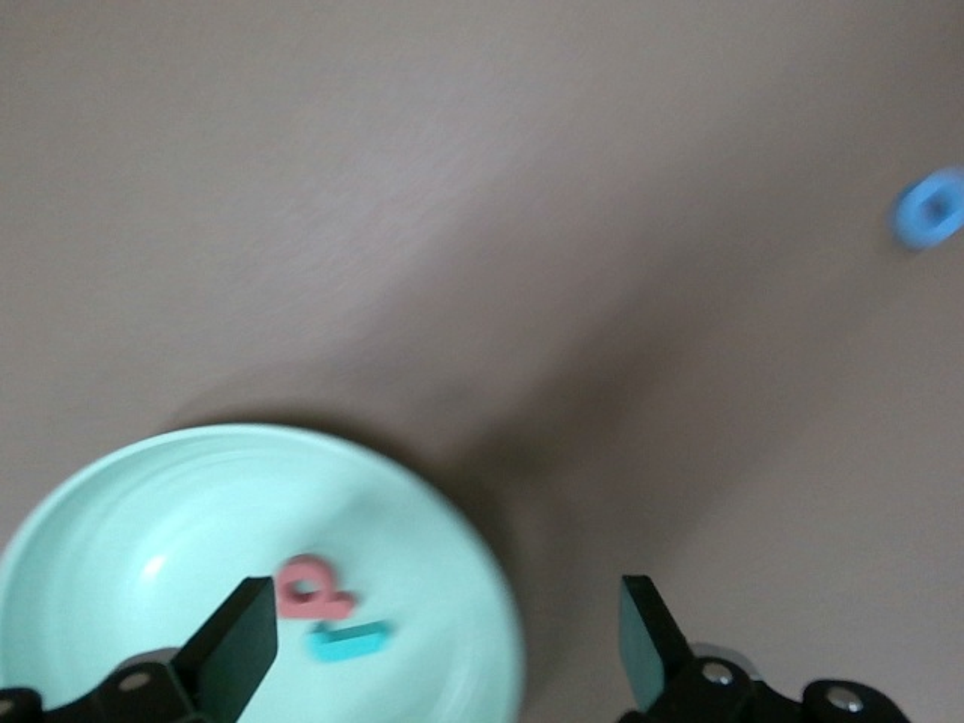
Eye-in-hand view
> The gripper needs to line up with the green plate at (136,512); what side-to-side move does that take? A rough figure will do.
From here, 125 millimeters to the left.
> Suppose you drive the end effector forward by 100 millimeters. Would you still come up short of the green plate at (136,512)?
no
